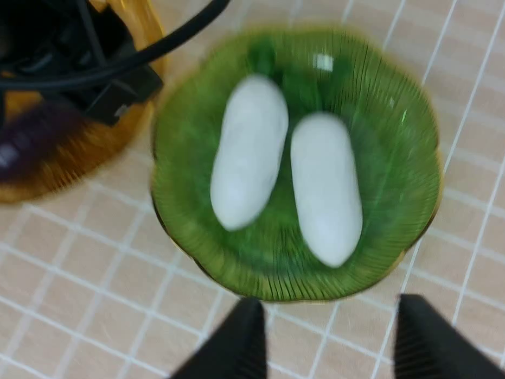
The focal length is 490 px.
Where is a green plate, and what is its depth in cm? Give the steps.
Location: (258, 259)
Edge pixels: (155, 168), (440, 161)
Apparent span = √((440 - 155)² + (168 - 161)²) = 285 px
Actual span ≈ 24.5 cm
Depth = focal length · actual span / apparent span = 490 · 24.5 / 285 = 42.1 cm
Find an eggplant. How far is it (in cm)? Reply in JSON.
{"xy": [14, 151], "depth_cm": 42.1}
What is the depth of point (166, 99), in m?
0.436
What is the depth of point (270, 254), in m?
0.429
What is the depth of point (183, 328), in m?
0.418
